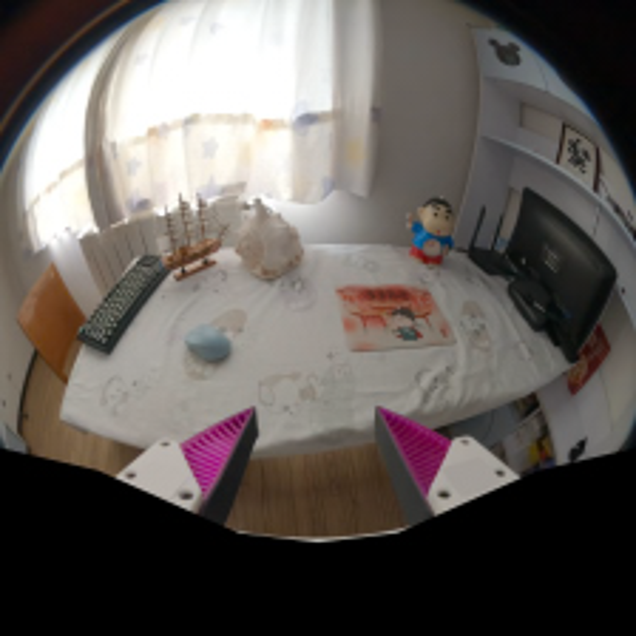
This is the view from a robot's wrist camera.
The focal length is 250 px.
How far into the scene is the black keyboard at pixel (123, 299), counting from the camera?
Depth: 47.2 centimeters.
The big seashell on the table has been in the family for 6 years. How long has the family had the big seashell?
6 years
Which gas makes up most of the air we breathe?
Nitrogen
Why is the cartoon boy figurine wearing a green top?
It isn't; its top is blue.
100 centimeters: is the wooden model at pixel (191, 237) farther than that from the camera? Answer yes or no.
no
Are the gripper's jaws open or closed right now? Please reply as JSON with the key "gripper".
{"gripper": "open"}
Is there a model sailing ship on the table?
Yes, a small model ship with masts stands near the back of the table.
